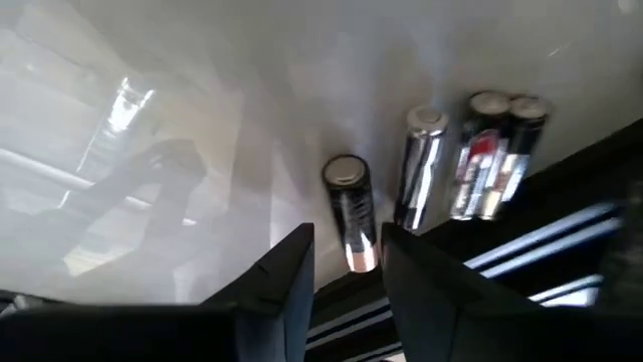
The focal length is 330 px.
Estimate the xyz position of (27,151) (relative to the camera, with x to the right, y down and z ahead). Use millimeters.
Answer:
(-84, -9, 92)

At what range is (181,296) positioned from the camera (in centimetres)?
17.0

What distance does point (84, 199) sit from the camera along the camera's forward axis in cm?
10.9

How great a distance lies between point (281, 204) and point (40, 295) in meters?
0.139

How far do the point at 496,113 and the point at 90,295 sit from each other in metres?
0.195

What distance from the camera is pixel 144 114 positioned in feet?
0.280

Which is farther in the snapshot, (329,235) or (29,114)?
(329,235)

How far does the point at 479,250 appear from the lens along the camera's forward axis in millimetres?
116

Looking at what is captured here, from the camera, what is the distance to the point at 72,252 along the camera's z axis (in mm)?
133

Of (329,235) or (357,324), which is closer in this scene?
(329,235)

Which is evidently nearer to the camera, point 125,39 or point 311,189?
point 125,39

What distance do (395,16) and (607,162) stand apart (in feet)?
0.266

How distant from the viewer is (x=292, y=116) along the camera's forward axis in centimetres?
8.9

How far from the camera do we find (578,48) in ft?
0.258

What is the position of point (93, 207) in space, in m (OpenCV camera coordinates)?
(-0.079, 0.009, 0.113)

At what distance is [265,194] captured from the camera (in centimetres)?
11.3

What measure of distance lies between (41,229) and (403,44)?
0.461 feet

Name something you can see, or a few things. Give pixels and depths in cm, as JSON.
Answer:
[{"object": "dark battery", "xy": [349, 205], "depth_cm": 10.4}, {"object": "silvery battery", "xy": [421, 166], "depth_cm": 9.5}]
